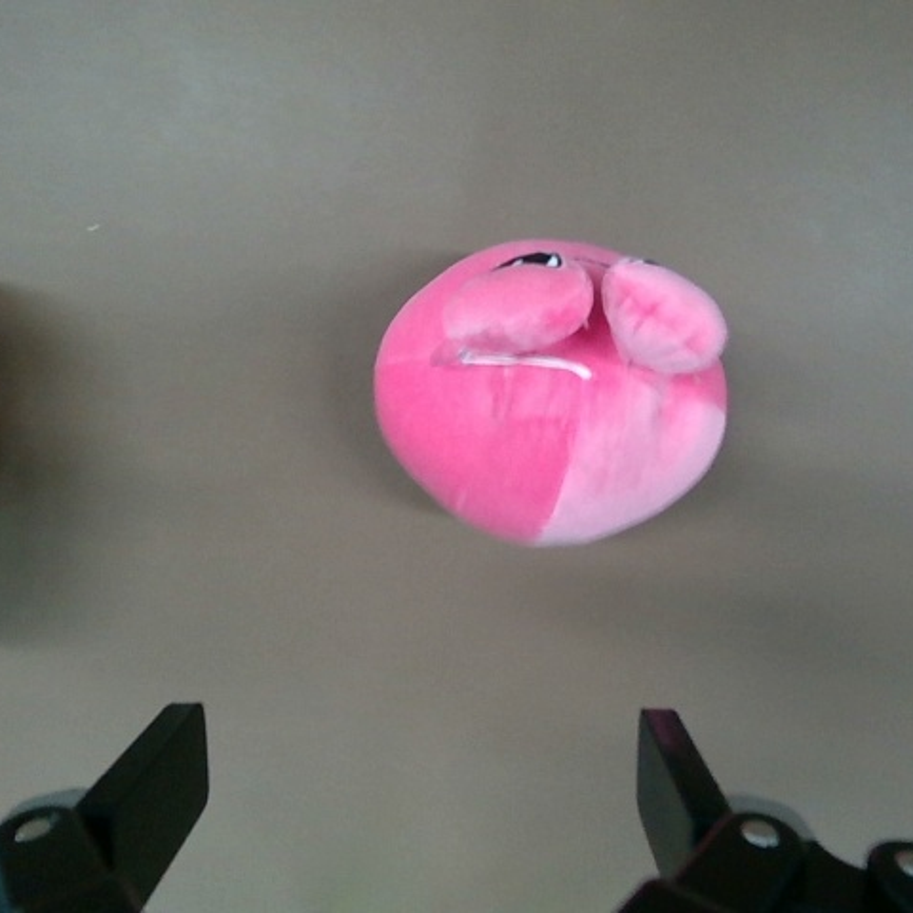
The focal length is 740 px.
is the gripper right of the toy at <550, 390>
No.
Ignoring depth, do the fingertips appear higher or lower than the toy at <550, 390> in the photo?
Lower.
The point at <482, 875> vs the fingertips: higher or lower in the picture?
Lower.
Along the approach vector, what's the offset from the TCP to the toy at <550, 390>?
7.1 inches.
